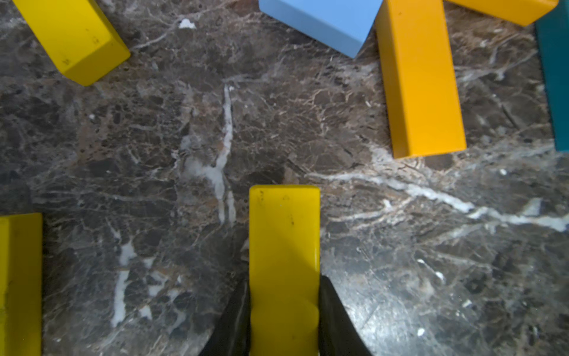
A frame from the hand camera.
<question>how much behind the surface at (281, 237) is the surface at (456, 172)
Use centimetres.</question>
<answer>3.0</answer>
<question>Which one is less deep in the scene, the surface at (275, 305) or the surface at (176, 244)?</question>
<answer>surface at (275, 305)</answer>
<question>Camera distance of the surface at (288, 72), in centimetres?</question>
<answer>11.3</answer>
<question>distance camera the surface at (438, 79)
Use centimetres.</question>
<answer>10.0</answer>
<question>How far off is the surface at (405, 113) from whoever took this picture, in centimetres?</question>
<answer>9.8</answer>
